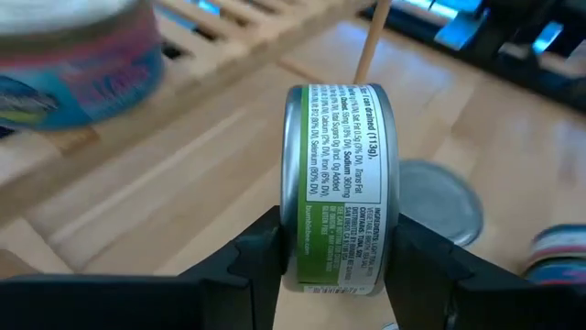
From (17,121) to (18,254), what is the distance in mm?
192

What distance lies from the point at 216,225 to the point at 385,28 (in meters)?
0.528

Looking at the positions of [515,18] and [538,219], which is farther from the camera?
[515,18]

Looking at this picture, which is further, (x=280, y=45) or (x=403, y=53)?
(x=403, y=53)

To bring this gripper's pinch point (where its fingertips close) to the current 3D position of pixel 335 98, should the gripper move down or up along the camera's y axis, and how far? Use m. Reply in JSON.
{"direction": "up", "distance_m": 0.042}

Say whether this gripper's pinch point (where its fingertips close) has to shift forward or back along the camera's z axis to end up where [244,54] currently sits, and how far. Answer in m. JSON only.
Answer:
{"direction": "forward", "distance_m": 0.054}

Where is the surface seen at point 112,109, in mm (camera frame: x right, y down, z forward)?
(-76, -24, 122)

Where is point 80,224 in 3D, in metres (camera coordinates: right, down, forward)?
(-0.193, 0.050, 0.263)

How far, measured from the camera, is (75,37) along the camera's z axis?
0.322ft

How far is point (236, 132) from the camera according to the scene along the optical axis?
0.361 metres

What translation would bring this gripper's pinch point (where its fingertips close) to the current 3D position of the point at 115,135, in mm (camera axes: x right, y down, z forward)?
(-87, -33, 16)

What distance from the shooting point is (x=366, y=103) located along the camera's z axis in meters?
0.097

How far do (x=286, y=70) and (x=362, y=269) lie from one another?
0.412 m

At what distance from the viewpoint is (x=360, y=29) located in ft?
1.899

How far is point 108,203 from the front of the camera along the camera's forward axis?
278 millimetres

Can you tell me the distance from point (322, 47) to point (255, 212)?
0.349 m

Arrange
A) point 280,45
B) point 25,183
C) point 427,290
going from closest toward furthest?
point 427,290
point 25,183
point 280,45

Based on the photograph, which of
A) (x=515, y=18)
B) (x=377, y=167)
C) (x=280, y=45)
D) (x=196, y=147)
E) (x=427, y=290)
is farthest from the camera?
(x=515, y=18)

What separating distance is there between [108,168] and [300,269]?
0.950 ft

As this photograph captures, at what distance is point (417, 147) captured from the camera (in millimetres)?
388

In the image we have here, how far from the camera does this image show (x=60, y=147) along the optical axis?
0.114 m

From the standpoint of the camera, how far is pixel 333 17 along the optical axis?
0.713 ft

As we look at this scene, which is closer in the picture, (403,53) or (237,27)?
(237,27)

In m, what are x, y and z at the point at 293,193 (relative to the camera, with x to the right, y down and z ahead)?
(-0.001, 0.008, 0.086)

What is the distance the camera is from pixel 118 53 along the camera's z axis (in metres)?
0.111

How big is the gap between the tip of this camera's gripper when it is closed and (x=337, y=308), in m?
0.172
